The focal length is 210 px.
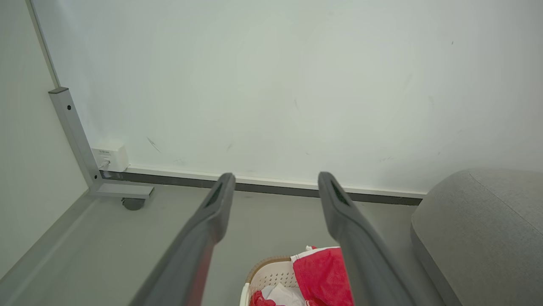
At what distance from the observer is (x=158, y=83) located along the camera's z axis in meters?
0.615

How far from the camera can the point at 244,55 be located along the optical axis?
0.579 metres

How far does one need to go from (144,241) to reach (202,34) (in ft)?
2.011

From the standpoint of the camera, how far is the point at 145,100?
2.108 feet

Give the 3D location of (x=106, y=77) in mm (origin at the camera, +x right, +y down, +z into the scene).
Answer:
(-497, -255, 602)

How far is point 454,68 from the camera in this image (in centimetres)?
59.5

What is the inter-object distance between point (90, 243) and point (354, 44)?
3.072 ft

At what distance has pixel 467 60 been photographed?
581 millimetres

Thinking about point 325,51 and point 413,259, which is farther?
point 413,259

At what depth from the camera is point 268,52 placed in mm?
574

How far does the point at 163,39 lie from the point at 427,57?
0.749m

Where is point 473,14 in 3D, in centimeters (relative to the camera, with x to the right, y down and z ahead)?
(54.5, -39.8, 52.1)

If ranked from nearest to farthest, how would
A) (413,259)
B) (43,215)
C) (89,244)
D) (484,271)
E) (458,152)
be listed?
(484,271), (43,215), (89,244), (413,259), (458,152)

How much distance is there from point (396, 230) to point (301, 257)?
51.4cm

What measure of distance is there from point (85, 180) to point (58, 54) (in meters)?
0.375

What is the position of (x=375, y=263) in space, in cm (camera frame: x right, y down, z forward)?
(3.1, 3.0, 6.1)

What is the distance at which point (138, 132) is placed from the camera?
69.8 cm

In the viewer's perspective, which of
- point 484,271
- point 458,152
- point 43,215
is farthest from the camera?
point 458,152

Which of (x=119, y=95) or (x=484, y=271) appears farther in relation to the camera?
(x=119, y=95)

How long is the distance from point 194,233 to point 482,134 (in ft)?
3.324

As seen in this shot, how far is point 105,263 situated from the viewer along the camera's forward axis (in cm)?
53.2

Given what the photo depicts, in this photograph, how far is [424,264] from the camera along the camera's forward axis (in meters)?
0.594
